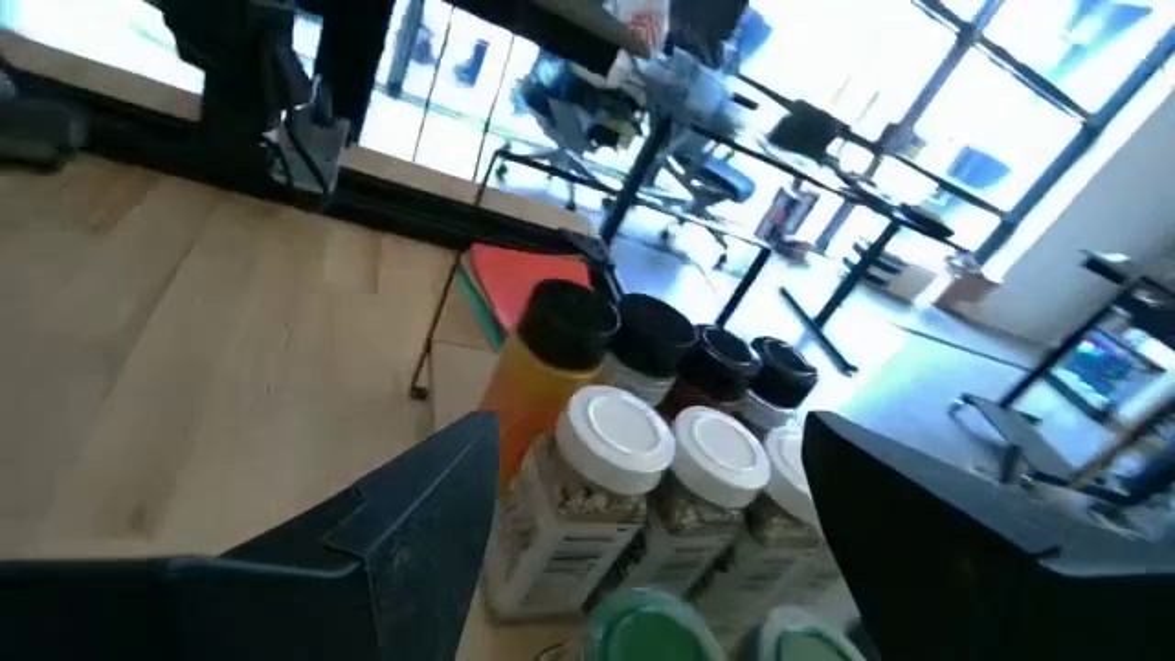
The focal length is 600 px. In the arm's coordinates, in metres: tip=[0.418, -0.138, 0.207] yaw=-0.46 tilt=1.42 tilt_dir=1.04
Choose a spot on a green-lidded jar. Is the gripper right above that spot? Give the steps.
Green-lidded jar: at (647, 627)
Going straight down, the gripper lands: below the image
Offset right in the image: about 0.037 m
Offset up in the image: about 0.014 m
Image right, in the arm's axes = (cos(yaw), sin(yaw)) = (cos(-0.46), sin(-0.46)) = (0.896, -0.444)
Image up, in the arm's axes = (-sin(yaw), cos(yaw)) = (0.444, 0.896)
Move = offset right * image right + offset up * image up = 0.037 * (0.896, -0.444) + 0.014 * (0.444, 0.896) = (0.039, -0.004) m
Target = tip + move = (0.418, -0.138) + (0.039, -0.004) = (0.457, -0.142) m
Length of the move = sqrt(0.039^2 + (-0.004)^2) = 0.039 m
Lined up (within 0.02 m)? 0.039 >= 0.02, so no
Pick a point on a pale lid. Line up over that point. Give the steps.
Pale lid: at (614, 437)
Going straight down, the gripper lands: below the image
Offset right in the image: about 0.028 m
Offset up in the image: about 0.086 m
Image right, in the arm's axes = (cos(yaw), sin(yaw)) = (cos(-0.46), sin(-0.46)) = (0.896, -0.444)
Image up, in the arm's axes = (-sin(yaw), cos(yaw)) = (0.444, 0.896)
Move = offset right * image right + offset up * image up = 0.028 * (0.896, -0.444) + 0.086 * (0.444, 0.896) = (0.063, 0.065) m
Target = tip + move = (0.418, -0.138) + (0.063, 0.065) = (0.481, -0.073) m
Length of the move = sqrt(0.063^2 + 0.065^2) = 0.091 m
Lined up to begin with (within 0.02 m)? 0.091 >= 0.02, so no
